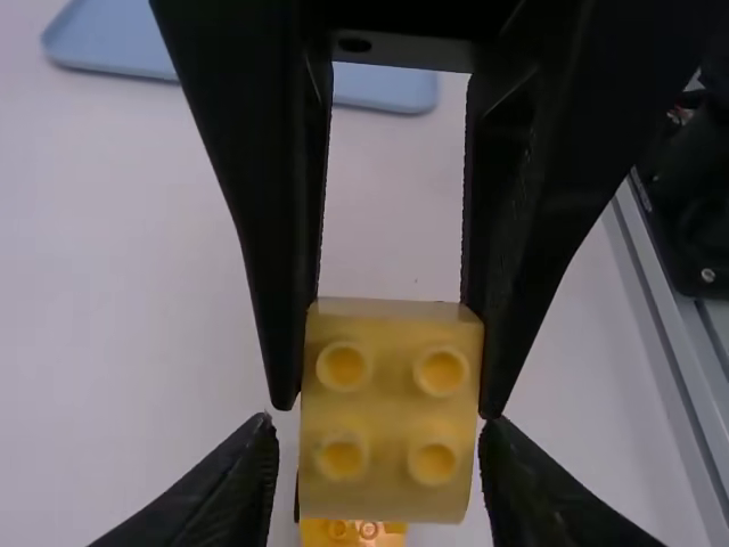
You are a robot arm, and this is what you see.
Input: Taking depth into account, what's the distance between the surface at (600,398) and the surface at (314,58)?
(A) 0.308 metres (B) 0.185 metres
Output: (A) 0.308 metres
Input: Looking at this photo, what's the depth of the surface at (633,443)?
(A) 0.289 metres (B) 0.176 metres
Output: (A) 0.289 metres
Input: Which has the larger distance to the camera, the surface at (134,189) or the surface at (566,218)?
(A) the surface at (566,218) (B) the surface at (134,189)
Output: (B) the surface at (134,189)
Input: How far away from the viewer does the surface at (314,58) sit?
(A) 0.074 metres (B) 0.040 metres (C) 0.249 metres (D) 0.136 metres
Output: (A) 0.074 metres
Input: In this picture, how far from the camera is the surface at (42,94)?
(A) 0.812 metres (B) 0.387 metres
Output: (B) 0.387 metres
